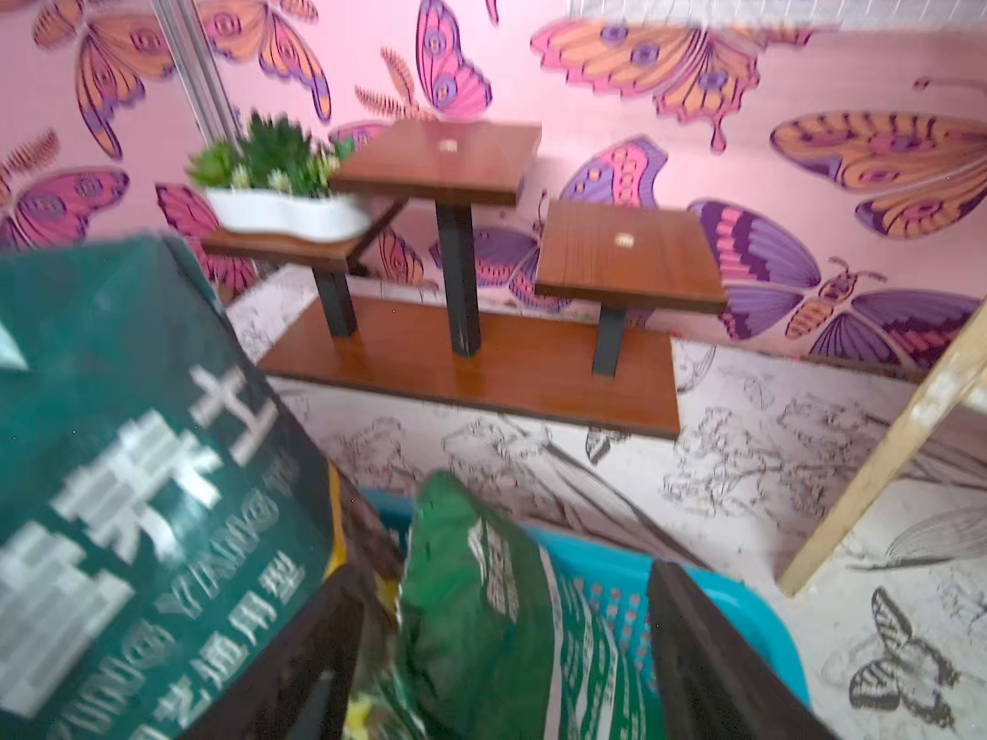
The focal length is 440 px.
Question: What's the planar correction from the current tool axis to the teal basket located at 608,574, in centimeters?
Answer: It's 5.5 centimeters right and 13.2 centimeters down.

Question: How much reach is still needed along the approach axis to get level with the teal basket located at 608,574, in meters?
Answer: About 0.105 meters along the axis.

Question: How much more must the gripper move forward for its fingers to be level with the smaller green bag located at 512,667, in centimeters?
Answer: Approximately 3.5 centimeters.

